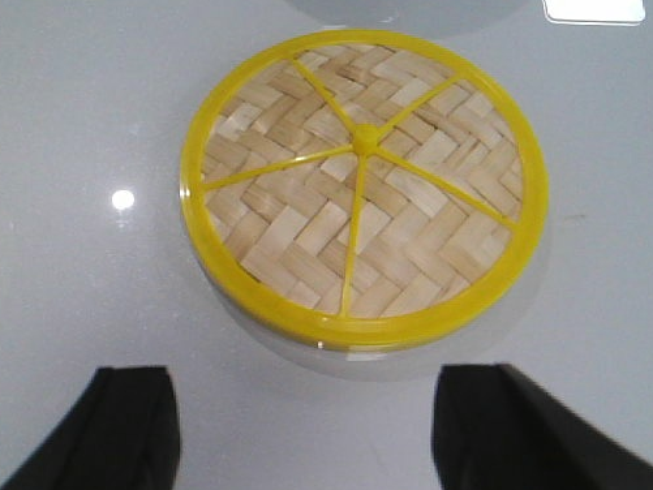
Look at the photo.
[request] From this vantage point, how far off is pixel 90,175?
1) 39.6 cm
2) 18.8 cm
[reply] 1
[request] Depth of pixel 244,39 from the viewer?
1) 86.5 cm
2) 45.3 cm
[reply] 2
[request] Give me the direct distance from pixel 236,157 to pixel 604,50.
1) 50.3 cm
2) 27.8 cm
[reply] 2
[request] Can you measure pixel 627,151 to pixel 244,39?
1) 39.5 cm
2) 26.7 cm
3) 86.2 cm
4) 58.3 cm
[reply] 2
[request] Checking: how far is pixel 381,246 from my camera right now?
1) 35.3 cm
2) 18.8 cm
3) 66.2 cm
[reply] 1
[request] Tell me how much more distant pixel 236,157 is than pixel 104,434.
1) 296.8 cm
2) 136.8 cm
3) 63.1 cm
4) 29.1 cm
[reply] 4
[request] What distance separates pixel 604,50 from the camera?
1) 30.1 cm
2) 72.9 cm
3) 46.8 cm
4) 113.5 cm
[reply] 3
